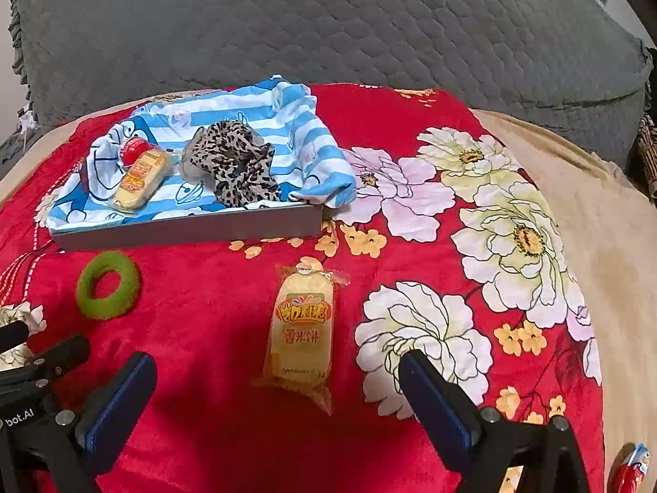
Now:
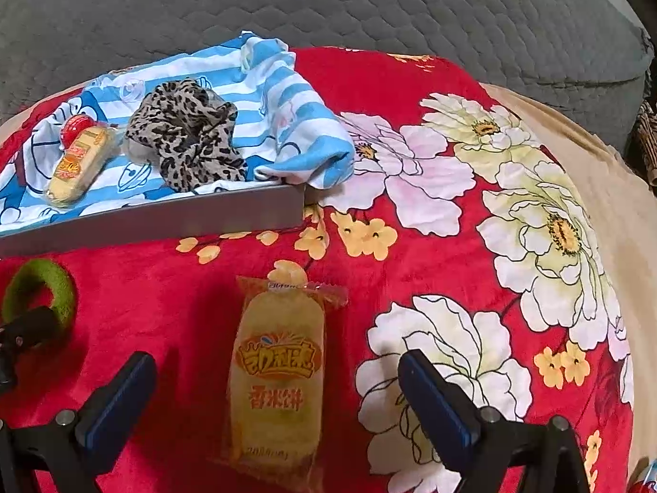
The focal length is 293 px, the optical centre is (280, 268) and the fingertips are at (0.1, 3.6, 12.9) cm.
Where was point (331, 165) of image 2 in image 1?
[340, 192]
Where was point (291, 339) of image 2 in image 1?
[312, 300]
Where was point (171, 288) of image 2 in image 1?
[225, 274]
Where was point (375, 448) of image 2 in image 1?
[368, 383]
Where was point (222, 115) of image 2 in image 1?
[264, 152]
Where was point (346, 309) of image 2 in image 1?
[348, 287]
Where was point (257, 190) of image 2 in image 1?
[289, 208]
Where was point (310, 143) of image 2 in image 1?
[326, 177]
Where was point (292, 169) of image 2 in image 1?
[314, 194]
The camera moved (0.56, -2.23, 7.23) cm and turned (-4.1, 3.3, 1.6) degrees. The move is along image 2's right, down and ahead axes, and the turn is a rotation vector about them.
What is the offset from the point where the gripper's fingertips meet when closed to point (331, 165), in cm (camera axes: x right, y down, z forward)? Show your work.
Same point in image 1: (340, 192)
Lens distortion: too large to triangulate
Depth by eye ≈ 14.4 cm
Right of the camera ≈ 2.7 cm
Down from the camera ≈ -5.4 cm
Offset = (right, down, depth) - fingertips = (2.7, -5.4, 14.4) - (0.1, 3.6, 12.9) = (2.6, -9.0, 1.5) cm
If I closed now, would that point be between the fingertips? no
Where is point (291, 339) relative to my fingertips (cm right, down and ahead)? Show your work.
Same point in image 1: (312, 300)
Lens distortion: small
With the camera's turn undone = (312, 300) rotated by (4.1, -3.3, -1.6) degrees = (295, 278)
Shift in y = 278 - 339 = -61 px
Pixels from centre = 278 - 268 = 10 px
Depth = (focal length * move down - pixels from centre * move ahead) / shift = (293 * (-2.23) - 10 * 7.23) / (-61) = (-653.39 - 72.3) / (-61) = -725.69 / (-61) = 11.9 cm
Right of the camera = (x - centre x) * depth / focal length = (291 - 280) * 11.9 / 293 = 0.4 cm
Down from the camera = (y - centre y) * depth / focal length = (339 - 268) * 11.9 / 293 = 2.9 cm
Offset = (right, down, depth) - fingertips = (0.4, 2.9, 11.9) - (0.1, 3.6, 12.9) = (0.3, -0.7, -1.0) cm
If I closed now, would that point be between the fingertips? yes
